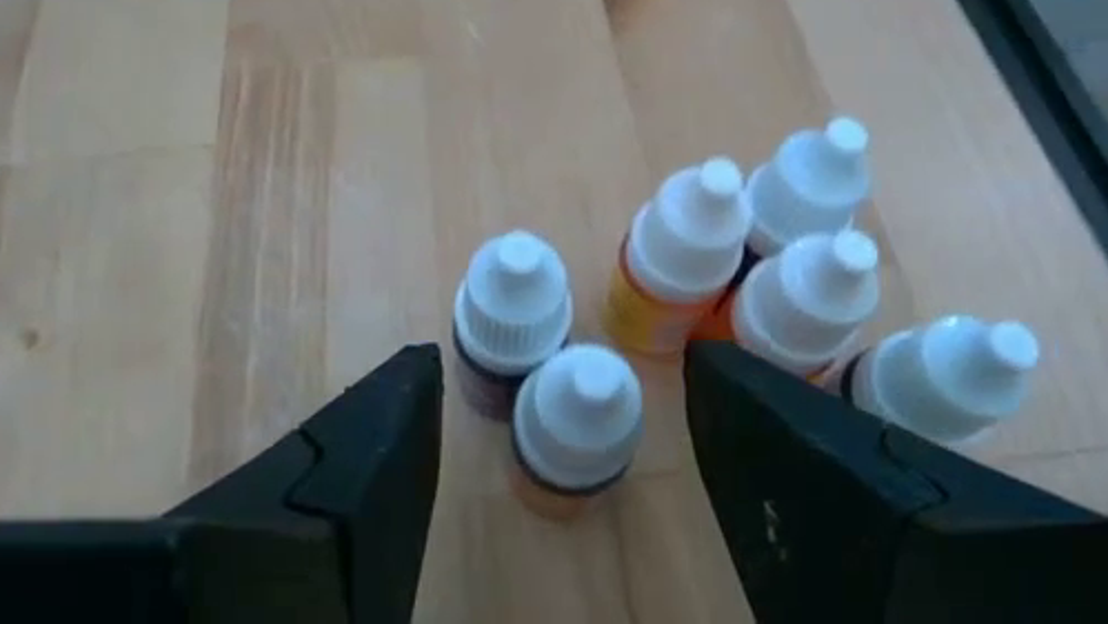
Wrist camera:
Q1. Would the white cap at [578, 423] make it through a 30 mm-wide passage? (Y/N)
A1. Y

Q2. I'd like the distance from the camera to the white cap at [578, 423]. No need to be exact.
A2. 4 in

